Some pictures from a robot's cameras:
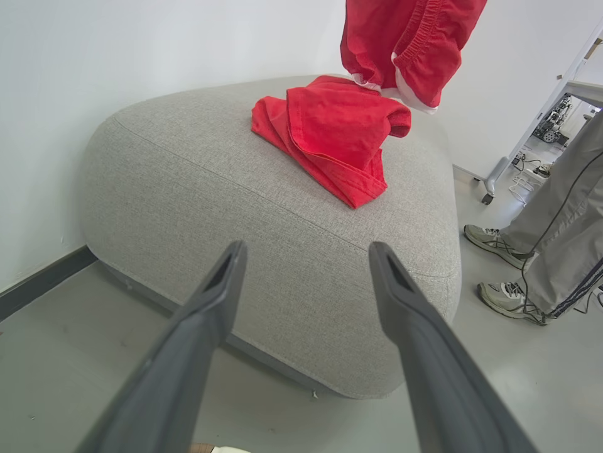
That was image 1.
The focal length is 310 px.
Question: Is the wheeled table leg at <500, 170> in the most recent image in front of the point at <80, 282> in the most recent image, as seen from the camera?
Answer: no

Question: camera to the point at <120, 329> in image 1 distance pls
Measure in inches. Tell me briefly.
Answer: 20.4 in, roughly.

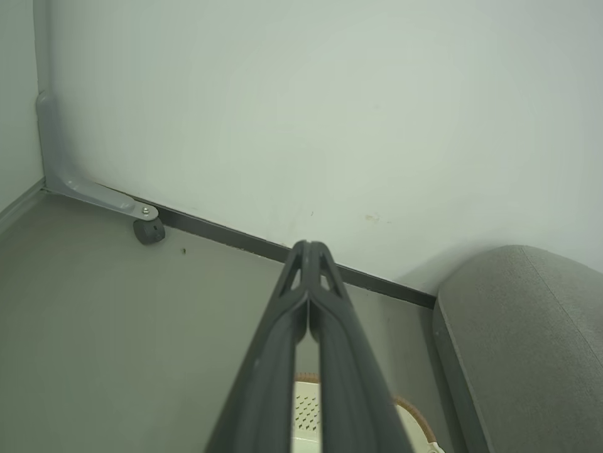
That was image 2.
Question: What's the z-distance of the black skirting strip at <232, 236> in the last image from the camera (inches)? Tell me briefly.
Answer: 29.0 in from the camera.

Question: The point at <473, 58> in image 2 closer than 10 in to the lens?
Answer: no

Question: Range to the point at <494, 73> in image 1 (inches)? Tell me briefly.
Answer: Roughly 69.8 in from the viewpoint.

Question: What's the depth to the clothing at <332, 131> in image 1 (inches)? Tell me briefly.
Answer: Somewhere near 15.6 in.

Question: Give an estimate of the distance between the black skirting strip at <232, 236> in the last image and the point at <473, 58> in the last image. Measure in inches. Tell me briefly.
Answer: They're about 23.3 in apart.

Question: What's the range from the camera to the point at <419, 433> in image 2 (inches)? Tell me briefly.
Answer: Looks like 17.2 in.

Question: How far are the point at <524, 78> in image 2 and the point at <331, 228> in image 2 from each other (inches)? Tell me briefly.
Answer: My estimate is 17.7 in.

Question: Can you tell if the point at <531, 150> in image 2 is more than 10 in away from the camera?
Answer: yes

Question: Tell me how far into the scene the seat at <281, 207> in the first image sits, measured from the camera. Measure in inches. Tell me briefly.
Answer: Maybe 14.5 in.

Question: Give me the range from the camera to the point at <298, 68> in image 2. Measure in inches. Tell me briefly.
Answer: It's 20.0 in away.

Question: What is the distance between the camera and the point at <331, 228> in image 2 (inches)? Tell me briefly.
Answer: Its depth is about 28.0 in.

